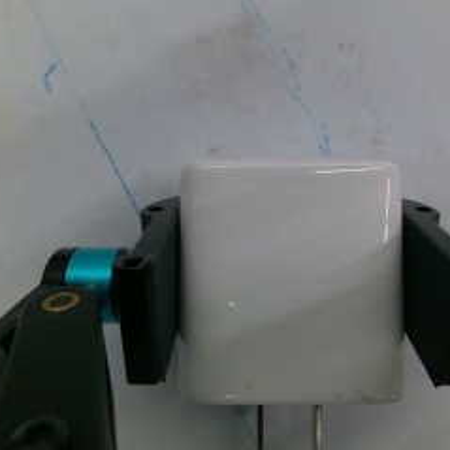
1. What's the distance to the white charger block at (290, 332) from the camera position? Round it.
Depth: 8 centimetres.
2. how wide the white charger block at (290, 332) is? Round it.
Best guess: 4 centimetres.
